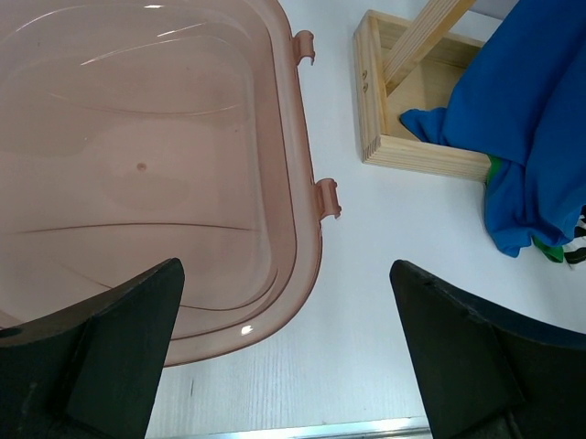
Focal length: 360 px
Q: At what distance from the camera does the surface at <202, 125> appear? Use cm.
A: Close to 44.1 cm.
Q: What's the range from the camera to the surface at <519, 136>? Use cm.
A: It's 47.9 cm away.
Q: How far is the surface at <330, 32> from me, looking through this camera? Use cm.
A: Roughly 56.5 cm from the viewpoint.
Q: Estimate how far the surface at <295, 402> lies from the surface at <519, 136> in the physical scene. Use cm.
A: I get 44.5 cm.
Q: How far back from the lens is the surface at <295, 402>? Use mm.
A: Its depth is about 369 mm.
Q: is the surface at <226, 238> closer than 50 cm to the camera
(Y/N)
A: Y.
